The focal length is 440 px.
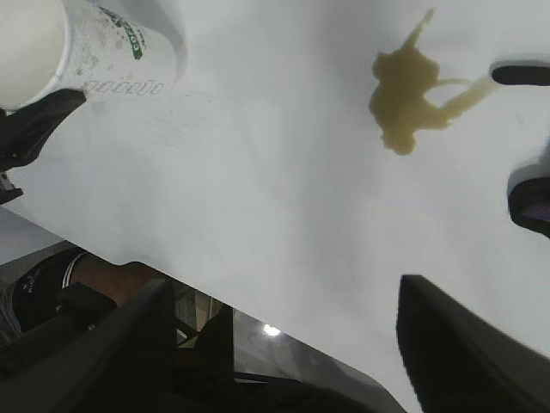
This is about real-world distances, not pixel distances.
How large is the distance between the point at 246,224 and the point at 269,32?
0.554 feet

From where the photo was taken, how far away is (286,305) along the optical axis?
0.412 m

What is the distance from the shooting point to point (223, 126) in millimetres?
386

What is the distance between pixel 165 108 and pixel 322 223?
186 millimetres

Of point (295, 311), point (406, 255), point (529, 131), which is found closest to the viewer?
point (529, 131)

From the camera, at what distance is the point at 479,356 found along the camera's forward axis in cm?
8.1

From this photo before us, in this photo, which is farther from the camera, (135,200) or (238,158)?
(135,200)

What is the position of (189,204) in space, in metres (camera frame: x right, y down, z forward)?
(-0.088, 0.007, 0.439)

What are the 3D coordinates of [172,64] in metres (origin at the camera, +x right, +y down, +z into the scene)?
(-0.088, -0.112, 0.373)

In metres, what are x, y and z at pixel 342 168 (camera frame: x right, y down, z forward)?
(0.050, -0.022, 0.336)

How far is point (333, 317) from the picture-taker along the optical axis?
387mm

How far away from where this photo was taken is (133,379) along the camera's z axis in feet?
0.313

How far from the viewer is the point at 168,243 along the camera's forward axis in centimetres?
47.7

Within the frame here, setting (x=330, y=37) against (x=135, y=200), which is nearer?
(x=330, y=37)

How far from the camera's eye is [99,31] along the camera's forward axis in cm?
28.2

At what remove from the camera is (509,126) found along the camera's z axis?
267 millimetres

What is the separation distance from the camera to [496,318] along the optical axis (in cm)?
30.8

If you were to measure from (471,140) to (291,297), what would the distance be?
21.0 cm

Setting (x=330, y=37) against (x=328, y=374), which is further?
(x=328, y=374)

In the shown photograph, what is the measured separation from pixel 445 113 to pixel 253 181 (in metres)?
0.169

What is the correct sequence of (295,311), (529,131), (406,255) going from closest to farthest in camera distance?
(529,131) → (406,255) → (295,311)

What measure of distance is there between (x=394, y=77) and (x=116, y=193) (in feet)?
1.113

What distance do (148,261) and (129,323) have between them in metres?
0.435
